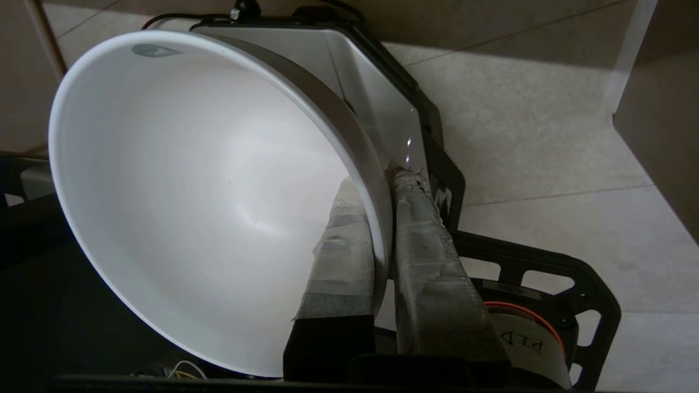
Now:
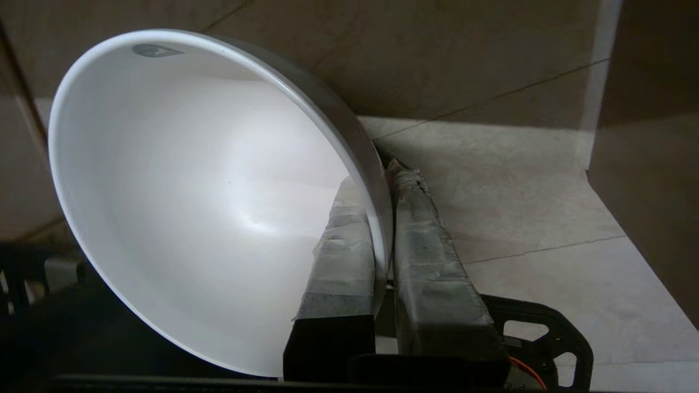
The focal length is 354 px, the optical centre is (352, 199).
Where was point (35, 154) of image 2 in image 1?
[45, 64]
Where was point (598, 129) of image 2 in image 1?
[634, 70]
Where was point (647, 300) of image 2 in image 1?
[649, 253]
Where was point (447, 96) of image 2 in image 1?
[478, 25]
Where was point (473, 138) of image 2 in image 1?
[499, 73]
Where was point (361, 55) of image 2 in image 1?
out of view
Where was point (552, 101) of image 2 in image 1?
[589, 36]
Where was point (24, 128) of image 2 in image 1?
[32, 34]
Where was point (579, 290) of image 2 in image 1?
[583, 238]
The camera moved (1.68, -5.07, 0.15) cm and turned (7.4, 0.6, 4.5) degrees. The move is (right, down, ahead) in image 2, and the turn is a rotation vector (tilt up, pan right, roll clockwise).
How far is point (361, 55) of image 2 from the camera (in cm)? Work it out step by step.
In image 1: out of view, so can't triangulate
Depth by eye ~ 66.5 cm
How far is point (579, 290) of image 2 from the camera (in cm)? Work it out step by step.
In image 1: (583, 238)
Lens distortion: small
Without the rotation = (583, 238) rotated by (-7.4, -0.6, -4.5) degrees = (586, 266)
Shift in y = 266 - 290 = -24 px
Pixels from centre = 266 - 199 = 67 px
Depth = (focal length * move down - pixels from centre * move ahead) / shift = (354 * (-5.07) - 67 * 0.15) / (-24) = (-1794.78 - 10.05) / (-24) = -1804.83 / (-24) = 75.2 cm
